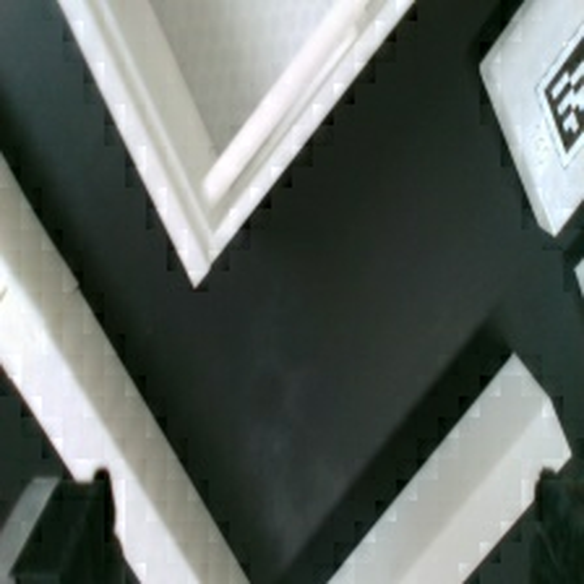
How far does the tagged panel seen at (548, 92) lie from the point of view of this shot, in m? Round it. About 0.18 m.
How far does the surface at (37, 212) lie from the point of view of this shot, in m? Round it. About 0.19 m.
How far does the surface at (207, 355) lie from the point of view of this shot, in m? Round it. About 0.20 m.
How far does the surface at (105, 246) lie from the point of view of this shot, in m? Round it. About 0.19 m.
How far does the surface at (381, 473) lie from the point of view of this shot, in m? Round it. About 0.21 m.
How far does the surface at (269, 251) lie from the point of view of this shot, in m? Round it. About 0.19 m.
